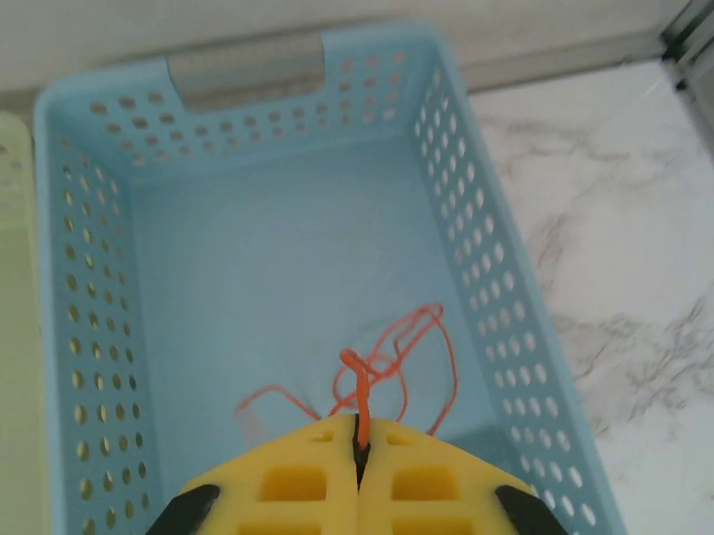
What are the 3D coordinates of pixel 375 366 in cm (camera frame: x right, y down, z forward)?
(1.1, 5.6, 26.1)

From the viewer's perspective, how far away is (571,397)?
183 mm

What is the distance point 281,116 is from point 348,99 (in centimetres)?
4.2

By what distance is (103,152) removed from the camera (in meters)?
0.248

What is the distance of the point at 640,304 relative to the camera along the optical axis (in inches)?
11.11

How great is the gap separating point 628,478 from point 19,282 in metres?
0.381

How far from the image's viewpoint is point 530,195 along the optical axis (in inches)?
11.88

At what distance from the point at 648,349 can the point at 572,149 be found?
14.5cm

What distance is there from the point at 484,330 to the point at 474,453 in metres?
0.071

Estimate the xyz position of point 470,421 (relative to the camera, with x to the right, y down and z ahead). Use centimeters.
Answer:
(6.5, 8.8, 25.4)

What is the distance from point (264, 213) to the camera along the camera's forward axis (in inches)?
11.21

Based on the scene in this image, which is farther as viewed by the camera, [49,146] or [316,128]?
[316,128]

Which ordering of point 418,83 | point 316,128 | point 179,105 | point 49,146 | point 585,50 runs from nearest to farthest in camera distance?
point 49,146 → point 179,105 → point 418,83 → point 316,128 → point 585,50

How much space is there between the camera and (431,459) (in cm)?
7.2

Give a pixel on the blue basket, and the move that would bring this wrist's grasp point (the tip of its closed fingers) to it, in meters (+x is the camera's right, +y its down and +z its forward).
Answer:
(102, 369), offset (-0.122, 0.012, 0.116)

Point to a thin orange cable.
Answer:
[363,390]

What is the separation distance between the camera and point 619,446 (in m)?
0.257

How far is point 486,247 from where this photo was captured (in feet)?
0.745

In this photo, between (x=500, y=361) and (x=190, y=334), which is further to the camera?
(x=190, y=334)
